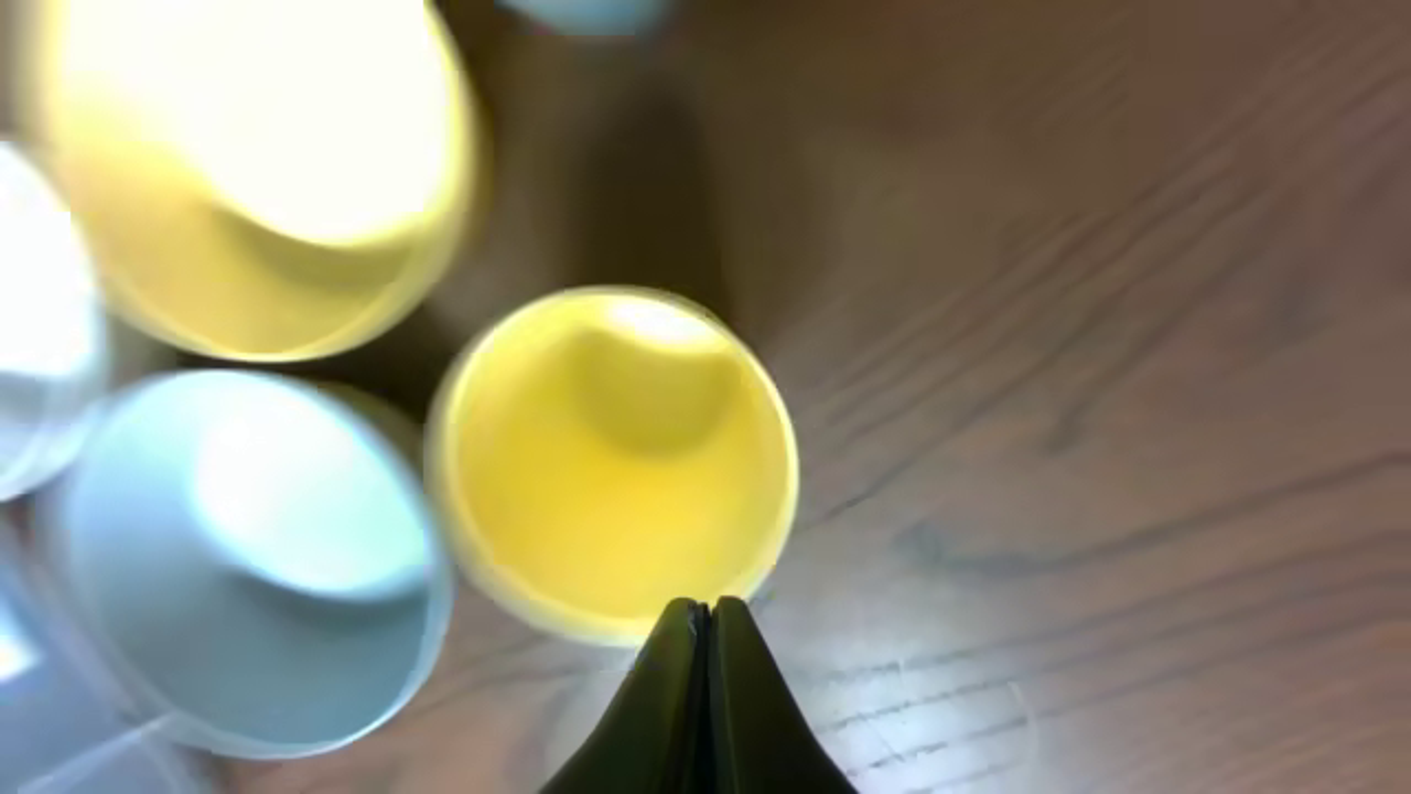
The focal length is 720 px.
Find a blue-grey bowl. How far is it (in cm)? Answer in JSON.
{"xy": [232, 554], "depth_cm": 25.6}
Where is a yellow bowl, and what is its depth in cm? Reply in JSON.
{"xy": [245, 177], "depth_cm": 23.0}
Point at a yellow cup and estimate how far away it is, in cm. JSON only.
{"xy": [607, 451], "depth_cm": 22.9}
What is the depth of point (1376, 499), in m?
0.218
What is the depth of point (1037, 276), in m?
0.214
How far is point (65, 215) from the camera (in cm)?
19.6
